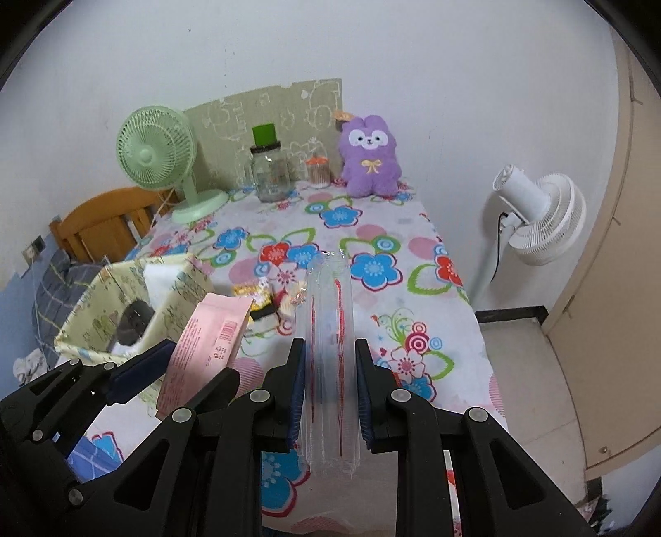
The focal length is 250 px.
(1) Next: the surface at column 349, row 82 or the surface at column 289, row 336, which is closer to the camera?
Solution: The surface at column 289, row 336 sits closer.
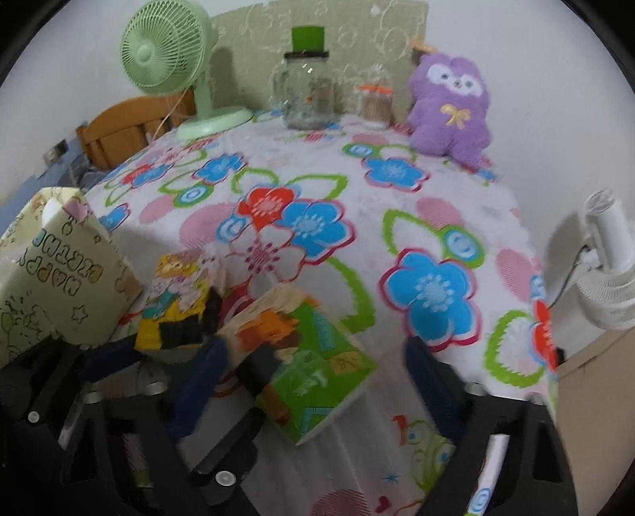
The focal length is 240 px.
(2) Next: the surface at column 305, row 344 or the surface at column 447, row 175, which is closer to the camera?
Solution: The surface at column 305, row 344 sits closer.
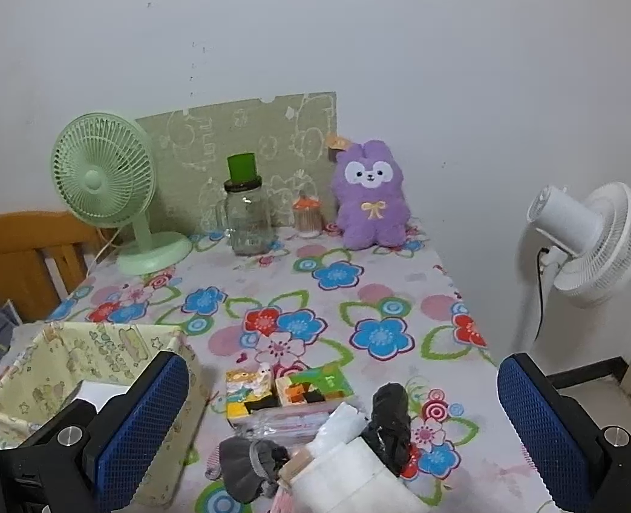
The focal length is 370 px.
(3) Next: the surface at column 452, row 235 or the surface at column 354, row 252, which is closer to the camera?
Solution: The surface at column 354, row 252 sits closer.
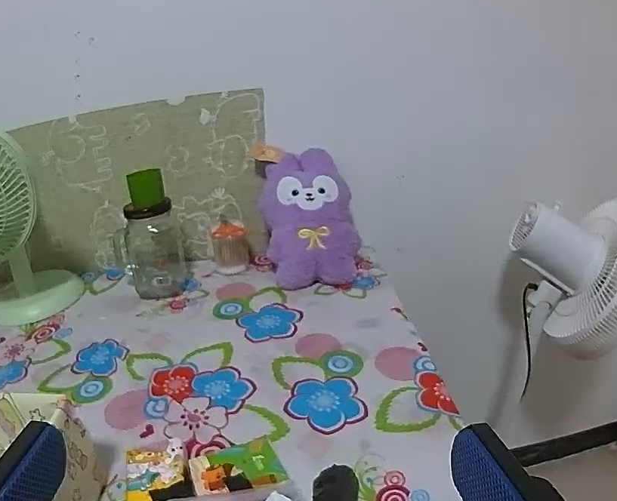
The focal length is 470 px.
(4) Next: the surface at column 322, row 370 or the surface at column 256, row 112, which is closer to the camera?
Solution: The surface at column 322, row 370 sits closer.
